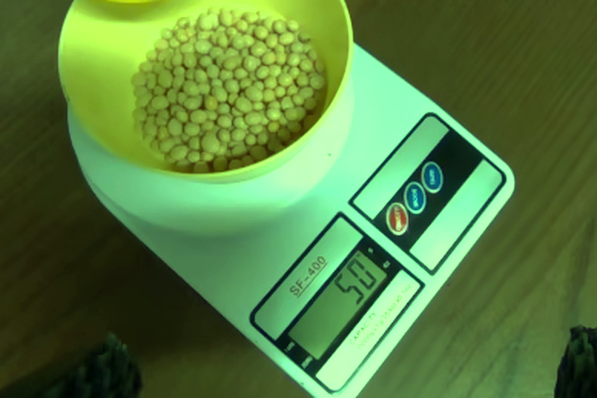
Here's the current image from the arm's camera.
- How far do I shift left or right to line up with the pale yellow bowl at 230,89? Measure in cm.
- Left: 5.6cm.
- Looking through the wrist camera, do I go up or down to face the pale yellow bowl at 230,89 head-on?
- Up.
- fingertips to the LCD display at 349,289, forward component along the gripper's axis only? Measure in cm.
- 12.4cm.
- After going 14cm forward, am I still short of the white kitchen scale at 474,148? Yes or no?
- Yes.
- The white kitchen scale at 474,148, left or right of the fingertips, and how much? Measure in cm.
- Right: 6.5cm.
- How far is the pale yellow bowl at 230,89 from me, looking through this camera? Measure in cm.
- 23.2cm.
